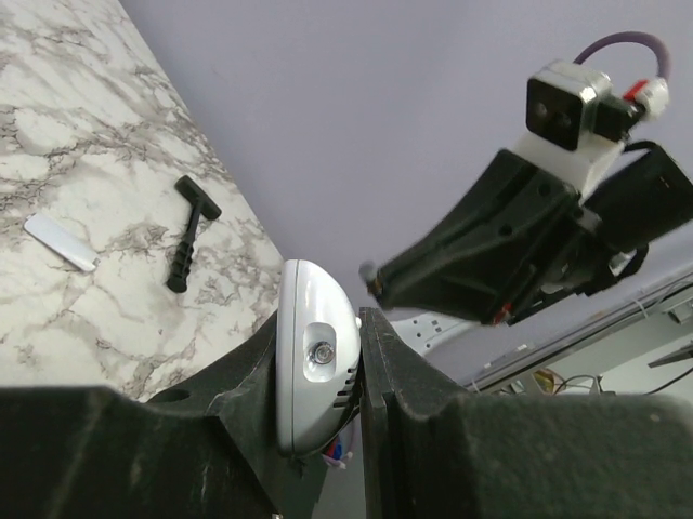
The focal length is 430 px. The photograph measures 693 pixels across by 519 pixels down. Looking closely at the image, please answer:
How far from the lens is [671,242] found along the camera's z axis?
758mm

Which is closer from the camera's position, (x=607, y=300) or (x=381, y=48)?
(x=381, y=48)

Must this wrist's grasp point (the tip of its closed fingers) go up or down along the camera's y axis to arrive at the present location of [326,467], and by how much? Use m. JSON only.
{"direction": "down", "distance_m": 0.241}

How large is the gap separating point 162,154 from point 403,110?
1.353ft

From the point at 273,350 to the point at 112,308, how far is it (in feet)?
1.068

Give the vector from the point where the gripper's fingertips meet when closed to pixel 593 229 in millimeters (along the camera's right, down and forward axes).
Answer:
(147, -39, 92)

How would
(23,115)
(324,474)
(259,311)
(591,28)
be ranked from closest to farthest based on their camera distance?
(23,115), (324,474), (259,311), (591,28)

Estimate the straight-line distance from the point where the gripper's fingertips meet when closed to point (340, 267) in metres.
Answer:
0.687

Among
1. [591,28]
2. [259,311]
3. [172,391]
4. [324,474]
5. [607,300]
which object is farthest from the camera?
[607,300]

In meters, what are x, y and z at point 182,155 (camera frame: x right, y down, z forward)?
(-0.259, -0.170, 0.655)

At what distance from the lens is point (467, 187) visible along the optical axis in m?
0.771

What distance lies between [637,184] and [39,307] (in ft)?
1.374

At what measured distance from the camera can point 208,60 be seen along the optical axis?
78.8 cm

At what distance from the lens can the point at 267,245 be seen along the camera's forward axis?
777 mm

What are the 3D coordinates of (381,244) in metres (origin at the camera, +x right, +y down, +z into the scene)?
(0.062, -0.038, 0.817)

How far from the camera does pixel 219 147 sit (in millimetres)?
815

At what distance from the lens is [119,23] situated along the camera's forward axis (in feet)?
2.320

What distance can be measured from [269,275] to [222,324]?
0.210 meters

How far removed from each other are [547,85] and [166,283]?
39.5 centimetres

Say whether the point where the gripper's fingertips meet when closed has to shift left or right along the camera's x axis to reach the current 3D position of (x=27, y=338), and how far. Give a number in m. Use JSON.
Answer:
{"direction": "left", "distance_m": 0.214}

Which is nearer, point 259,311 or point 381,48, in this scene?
point 259,311

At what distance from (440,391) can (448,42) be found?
0.776m

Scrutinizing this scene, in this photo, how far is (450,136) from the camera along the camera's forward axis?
757 millimetres

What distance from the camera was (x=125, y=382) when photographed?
340 mm

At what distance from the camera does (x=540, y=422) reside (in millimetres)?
32

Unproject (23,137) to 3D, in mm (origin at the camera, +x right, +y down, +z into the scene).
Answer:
(-295, -115, 380)

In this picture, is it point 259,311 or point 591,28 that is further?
point 591,28
